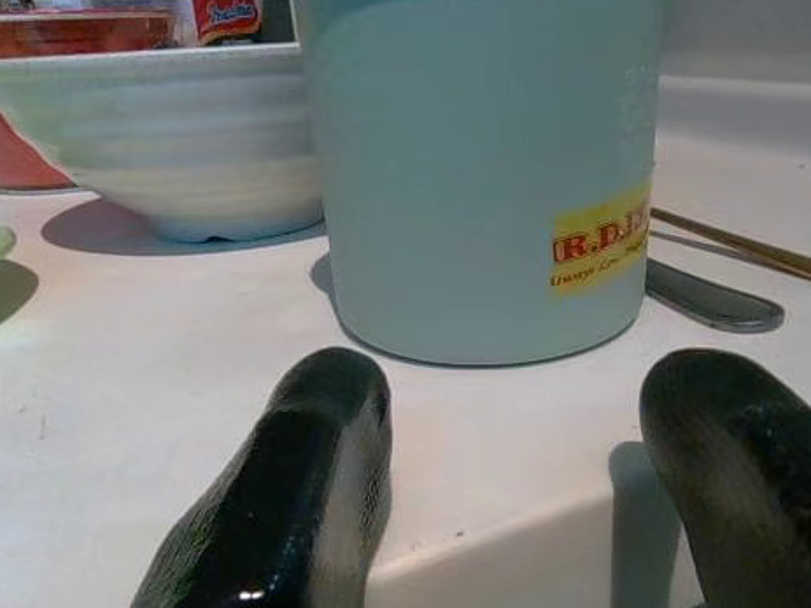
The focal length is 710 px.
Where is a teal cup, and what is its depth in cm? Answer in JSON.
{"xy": [480, 70], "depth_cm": 13.1}
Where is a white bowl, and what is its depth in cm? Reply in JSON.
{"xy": [193, 139], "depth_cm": 22.3}
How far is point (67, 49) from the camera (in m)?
0.357
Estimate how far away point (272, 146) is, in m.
0.233
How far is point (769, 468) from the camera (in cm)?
7.1
